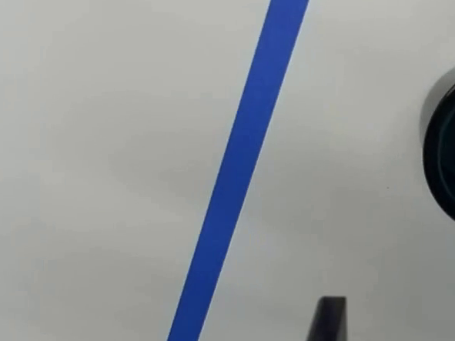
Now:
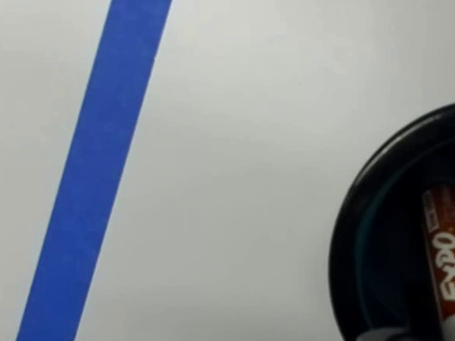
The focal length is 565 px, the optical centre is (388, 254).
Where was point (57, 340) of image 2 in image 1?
[243, 167]
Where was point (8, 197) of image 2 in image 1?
[217, 75]
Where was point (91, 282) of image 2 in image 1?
[265, 133]
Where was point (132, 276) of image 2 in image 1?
[290, 132]
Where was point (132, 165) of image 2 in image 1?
[294, 60]
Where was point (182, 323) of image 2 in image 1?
[318, 163]
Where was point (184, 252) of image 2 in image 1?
[322, 119]
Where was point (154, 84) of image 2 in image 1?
[311, 6]
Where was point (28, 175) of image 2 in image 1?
[230, 62]
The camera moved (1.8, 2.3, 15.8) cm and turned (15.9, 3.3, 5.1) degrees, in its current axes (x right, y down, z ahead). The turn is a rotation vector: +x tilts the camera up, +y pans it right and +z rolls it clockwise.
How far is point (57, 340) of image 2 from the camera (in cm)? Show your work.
In image 1: (243, 167)
Lens distortion: small
With the camera's turn undone = (243, 167) rotated by (-15.9, -3.3, -5.1) degrees = (207, 340)
Disparity in x = 207 − 57 = 150 px
Pixels from centre = 207 − 388 = -181 px
Depth = (focal length × move right − pixels from centre × move ahead) / disparity = (565 × 1.8 − (-181) × 15.8) / 150 = (1017 − (-2859.8)) / 150 = 3876.8 / 150 = 25.8 cm
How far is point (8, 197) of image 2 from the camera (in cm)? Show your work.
In image 1: (217, 75)
Lens distortion: small
With the camera's turn undone = (217, 75) rotated by (-15.9, -3.3, -5.1) degrees = (181, 252)
Disparity in x = 181 − 8 = 173 px
Pixels from centre = 181 − 388 = -207 px
Depth = (focal length × move right − pixels from centre × move ahead) / disparity = (565 × 1.8 − (-207) × 15.8) / 173 = (1017 − (-3270.6)) / 173 = 4287.6 / 173 = 24.8 cm
